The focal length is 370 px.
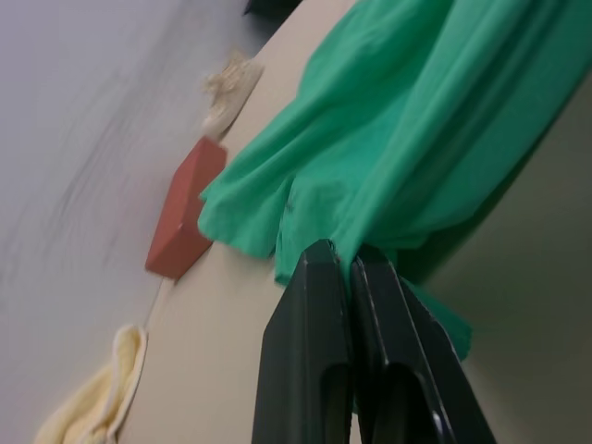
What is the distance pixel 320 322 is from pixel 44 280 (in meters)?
0.56

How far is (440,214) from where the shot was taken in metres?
0.09

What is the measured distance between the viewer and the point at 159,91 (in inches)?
26.48

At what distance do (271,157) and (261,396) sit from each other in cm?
19.9

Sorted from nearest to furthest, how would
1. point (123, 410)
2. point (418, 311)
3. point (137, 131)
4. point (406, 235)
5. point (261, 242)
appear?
1. point (418, 311)
2. point (406, 235)
3. point (261, 242)
4. point (123, 410)
5. point (137, 131)

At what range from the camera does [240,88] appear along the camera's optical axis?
2.173ft

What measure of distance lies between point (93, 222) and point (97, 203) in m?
0.03

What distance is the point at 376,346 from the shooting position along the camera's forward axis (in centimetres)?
6.0

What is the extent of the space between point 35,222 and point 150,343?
0.23m

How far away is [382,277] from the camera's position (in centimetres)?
7.1

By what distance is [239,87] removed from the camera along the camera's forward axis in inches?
26.10

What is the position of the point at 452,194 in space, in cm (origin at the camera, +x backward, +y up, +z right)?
(-8.9, 0.7, 3.9)

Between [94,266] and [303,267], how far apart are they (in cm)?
55.5

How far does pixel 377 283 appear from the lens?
70mm

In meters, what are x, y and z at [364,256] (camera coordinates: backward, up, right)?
(-0.078, -0.008, 0.015)

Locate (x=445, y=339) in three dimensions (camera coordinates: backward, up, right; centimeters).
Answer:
(-6.3, -2.1, 2.6)

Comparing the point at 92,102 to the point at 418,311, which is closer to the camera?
the point at 418,311

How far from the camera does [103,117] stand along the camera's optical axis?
598 millimetres

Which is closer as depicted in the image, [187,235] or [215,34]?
[187,235]

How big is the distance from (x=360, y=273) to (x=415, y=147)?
3.0 cm

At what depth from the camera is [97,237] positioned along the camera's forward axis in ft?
1.81

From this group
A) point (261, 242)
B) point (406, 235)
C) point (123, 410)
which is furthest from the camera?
point (123, 410)

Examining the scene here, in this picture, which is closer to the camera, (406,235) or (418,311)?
(418,311)
